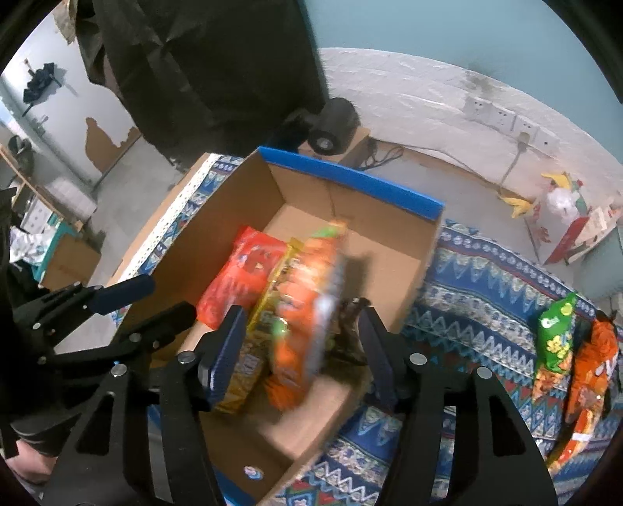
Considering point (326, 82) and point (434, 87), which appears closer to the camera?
point (434, 87)

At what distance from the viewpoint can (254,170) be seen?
11.11 inches

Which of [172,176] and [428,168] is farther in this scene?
[172,176]

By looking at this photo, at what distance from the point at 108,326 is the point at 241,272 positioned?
105.3 cm

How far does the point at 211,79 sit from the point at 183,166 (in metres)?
0.78

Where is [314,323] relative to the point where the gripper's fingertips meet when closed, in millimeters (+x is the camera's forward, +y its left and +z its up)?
(37, -8, -15)

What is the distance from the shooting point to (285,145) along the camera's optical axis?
2.466 ft

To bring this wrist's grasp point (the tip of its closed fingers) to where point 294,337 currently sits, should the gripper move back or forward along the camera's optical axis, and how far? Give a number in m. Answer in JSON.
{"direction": "forward", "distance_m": 0.031}

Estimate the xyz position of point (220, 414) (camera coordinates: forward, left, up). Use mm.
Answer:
(225, 96, -192)

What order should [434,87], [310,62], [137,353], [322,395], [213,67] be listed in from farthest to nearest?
[310,62]
[434,87]
[213,67]
[322,395]
[137,353]

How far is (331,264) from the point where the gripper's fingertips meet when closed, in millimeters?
65

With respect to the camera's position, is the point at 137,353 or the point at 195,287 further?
the point at 195,287

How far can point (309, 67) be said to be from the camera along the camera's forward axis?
2.034 feet

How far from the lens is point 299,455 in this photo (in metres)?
0.19

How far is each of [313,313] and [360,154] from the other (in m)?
0.78

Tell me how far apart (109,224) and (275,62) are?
1.38 metres

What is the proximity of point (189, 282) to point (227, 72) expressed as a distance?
50.1cm

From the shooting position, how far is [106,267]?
1.00 m

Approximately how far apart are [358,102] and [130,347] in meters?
0.92

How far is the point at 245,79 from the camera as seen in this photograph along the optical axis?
48.9 cm

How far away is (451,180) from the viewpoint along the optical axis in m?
0.72

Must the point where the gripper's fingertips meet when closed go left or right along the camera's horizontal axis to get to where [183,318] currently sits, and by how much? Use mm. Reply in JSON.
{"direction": "left", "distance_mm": 73}

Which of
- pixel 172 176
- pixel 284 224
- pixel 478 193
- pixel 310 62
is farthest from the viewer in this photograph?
pixel 172 176

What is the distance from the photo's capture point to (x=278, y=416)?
0.22 m

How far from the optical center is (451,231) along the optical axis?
0.26 m

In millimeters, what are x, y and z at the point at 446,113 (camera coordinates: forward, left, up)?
(565, -457, 440)

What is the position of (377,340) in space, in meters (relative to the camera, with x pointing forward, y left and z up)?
(0.087, -0.030, -0.035)
